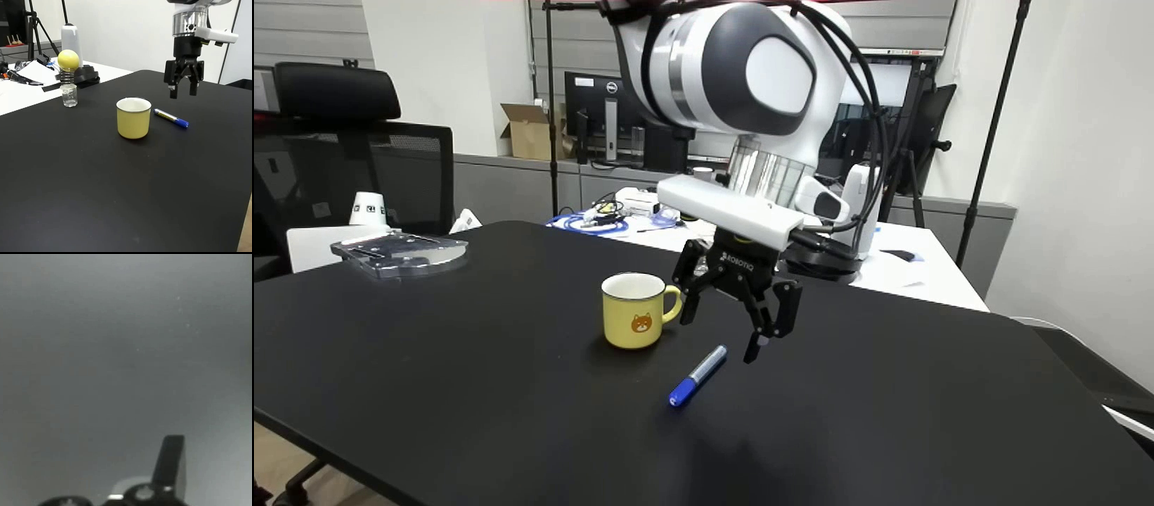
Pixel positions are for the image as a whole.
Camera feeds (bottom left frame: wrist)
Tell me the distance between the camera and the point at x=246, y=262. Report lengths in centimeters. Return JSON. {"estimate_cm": 22}
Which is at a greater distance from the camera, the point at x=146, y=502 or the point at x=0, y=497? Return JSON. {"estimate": "point at x=0, y=497"}
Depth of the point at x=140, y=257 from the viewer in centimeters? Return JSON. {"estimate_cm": 23}
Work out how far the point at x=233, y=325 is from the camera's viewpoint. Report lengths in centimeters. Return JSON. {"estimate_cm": 22}
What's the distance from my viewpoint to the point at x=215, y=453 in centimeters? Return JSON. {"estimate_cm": 23}
